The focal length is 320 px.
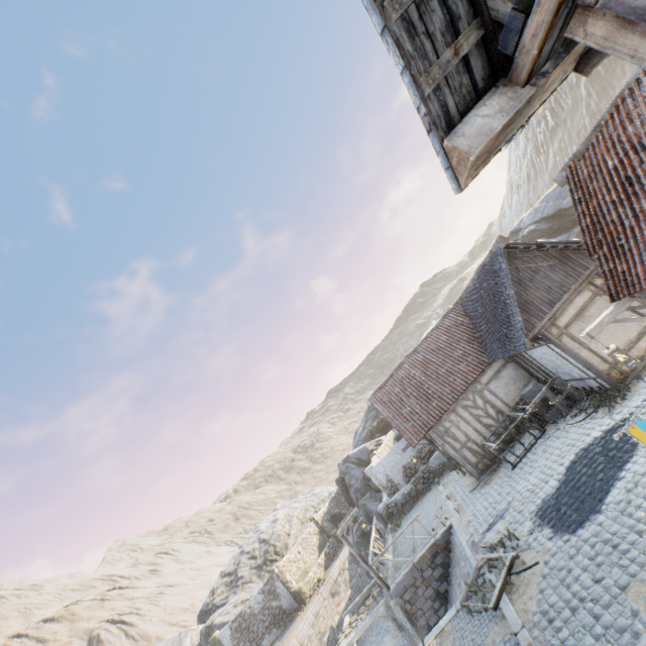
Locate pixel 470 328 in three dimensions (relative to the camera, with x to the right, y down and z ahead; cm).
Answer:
(782, 29, 1708)

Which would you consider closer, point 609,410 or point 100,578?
point 609,410

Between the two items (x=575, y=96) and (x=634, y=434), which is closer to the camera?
(x=634, y=434)

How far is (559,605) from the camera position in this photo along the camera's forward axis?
6633mm

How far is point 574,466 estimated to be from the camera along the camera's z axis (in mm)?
9578

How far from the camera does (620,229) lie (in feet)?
23.0

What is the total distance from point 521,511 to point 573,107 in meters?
99.4

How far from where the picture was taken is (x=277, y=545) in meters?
32.2

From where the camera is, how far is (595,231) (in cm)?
772

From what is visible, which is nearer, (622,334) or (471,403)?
(622,334)

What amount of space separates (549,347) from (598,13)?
39.7 feet

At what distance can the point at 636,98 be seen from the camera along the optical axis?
6.17 meters

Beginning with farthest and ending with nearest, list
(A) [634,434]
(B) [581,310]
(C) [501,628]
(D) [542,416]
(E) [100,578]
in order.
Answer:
(E) [100,578] → (D) [542,416] → (B) [581,310] → (C) [501,628] → (A) [634,434]

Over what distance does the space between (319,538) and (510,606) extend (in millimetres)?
24854

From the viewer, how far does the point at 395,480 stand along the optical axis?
21.0m

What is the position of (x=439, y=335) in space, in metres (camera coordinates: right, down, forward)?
(6.59, 0.71, 18.25)

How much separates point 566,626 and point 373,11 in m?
9.77

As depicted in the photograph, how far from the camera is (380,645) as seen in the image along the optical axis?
18.1m

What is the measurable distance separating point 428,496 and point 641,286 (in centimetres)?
1607

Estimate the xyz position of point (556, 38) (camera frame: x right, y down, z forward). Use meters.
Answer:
(1.48, -1.80, 2.05)

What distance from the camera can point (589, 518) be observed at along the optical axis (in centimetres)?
767

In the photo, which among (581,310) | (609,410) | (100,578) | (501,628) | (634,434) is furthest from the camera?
(100,578)

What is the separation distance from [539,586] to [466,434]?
759cm
